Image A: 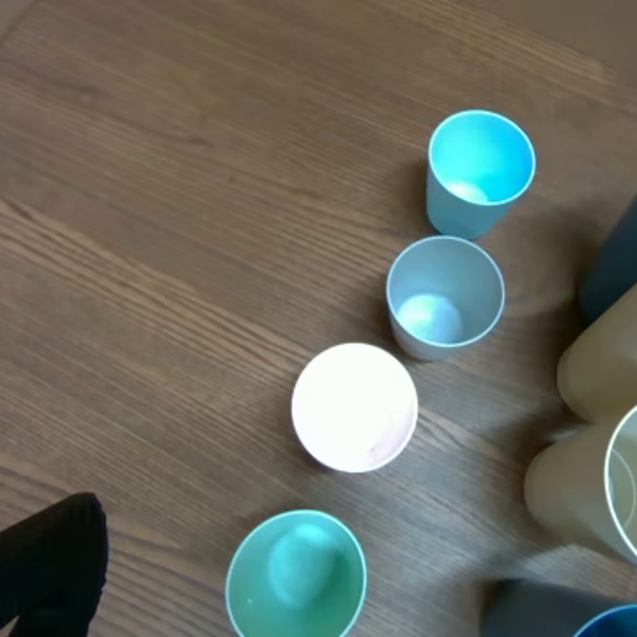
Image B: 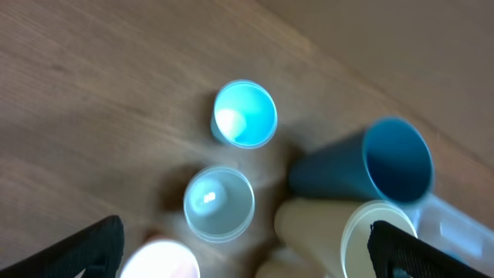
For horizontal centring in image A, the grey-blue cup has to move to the left.
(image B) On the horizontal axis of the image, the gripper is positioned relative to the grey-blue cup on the left.
